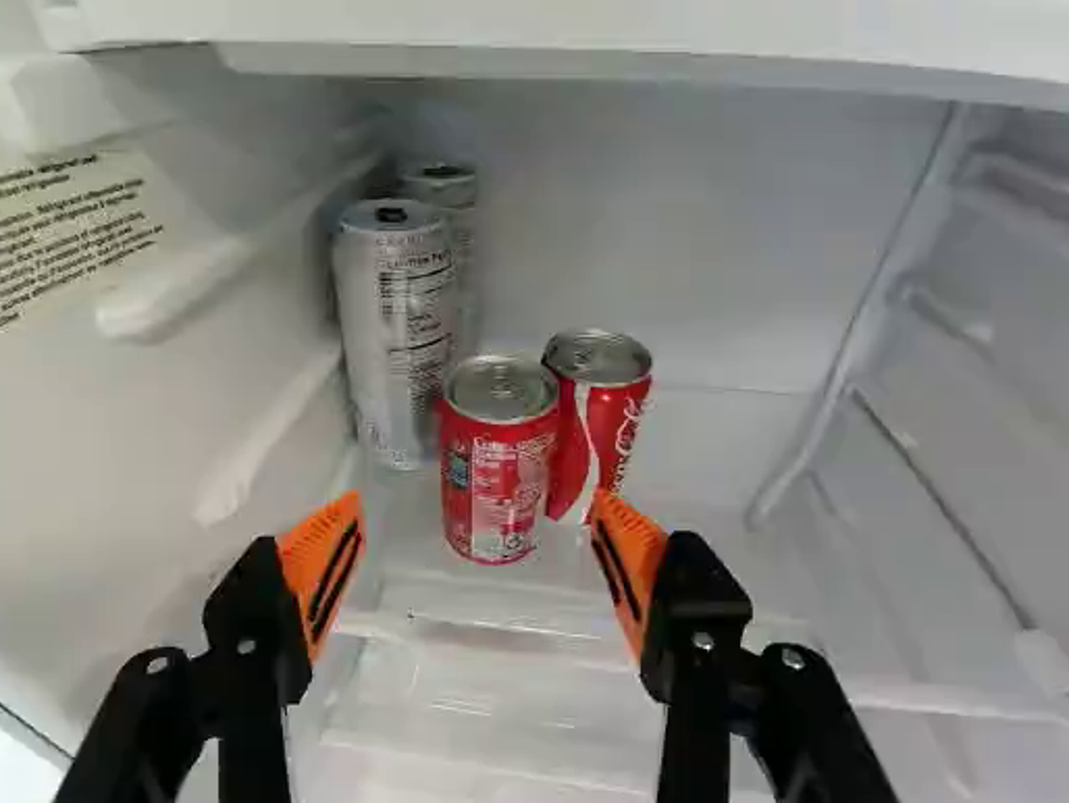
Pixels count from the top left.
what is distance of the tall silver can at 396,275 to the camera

9.9 inches.

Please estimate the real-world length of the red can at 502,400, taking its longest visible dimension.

4.3 inches.

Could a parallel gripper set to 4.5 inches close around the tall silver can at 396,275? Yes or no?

Yes.

